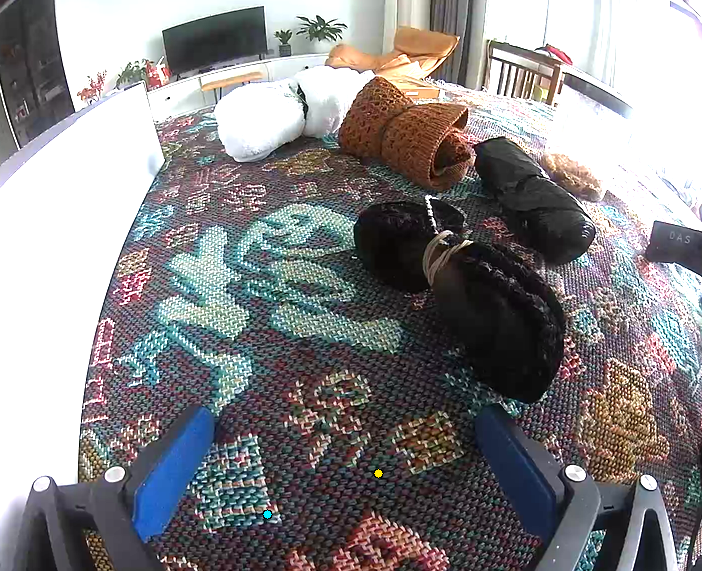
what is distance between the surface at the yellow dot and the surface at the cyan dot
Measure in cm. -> 4.2 cm.
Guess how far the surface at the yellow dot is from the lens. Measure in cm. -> 9.3 cm.
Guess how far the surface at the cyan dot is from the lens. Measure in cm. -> 8.1 cm.
